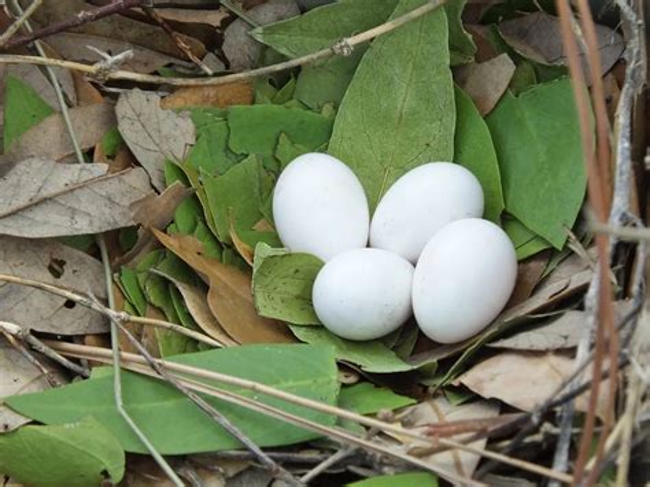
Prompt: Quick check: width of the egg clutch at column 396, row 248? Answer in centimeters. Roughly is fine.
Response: That'd be about 7 cm.

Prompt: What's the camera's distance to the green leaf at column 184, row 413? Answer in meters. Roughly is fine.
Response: Its depth is about 0.45 m.

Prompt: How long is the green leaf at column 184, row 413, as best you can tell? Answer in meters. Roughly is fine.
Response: Somewhere around 0.09 m.

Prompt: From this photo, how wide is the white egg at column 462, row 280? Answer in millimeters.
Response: Somewhere near 25 mm.

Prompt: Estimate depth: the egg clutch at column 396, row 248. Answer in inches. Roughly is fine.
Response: 19 in, roughly.

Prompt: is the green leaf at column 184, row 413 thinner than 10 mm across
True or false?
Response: false

